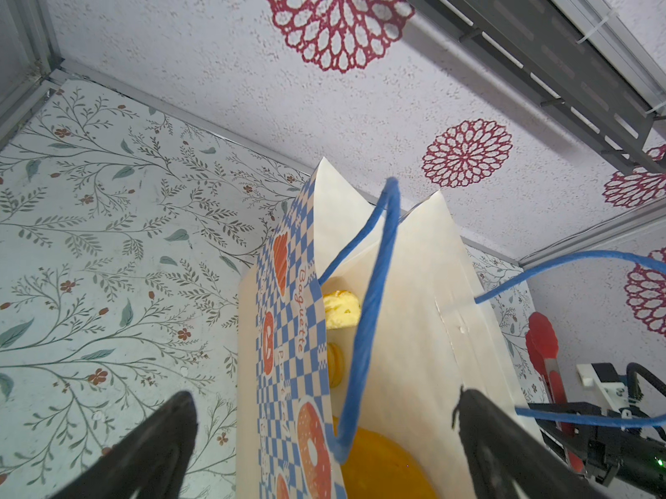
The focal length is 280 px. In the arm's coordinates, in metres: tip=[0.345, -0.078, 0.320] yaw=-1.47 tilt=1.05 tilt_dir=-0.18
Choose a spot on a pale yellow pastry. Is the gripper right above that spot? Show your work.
Pale yellow pastry: pixel (342, 304)
Spot straight below the gripper: (328, 408)
Gap right in the picture ~ 0.119 m
Gap up in the picture ~ 0.117 m
Picture right, in the arm's axes = (cos(yaw), sin(yaw)) = (cos(-1.47), sin(-1.47)) = (0.101, -0.995)
Picture up, in the arm's axes = (-sin(yaw), cos(yaw)) = (0.995, 0.101)
Move = gap right * picture right + gap up * picture up = 0.119 * (0.101, -0.995) + 0.117 * (0.995, 0.101) = (0.128, -0.107) m
New position = tip + move = (0.345, -0.078) + (0.128, -0.107) = (0.473, -0.185) m
Length of the move = sqrt(0.128**2 + (-0.107)**2) = 0.167 m
Lined up (within 0.02 m)? 0.167 >= 0.02, so no
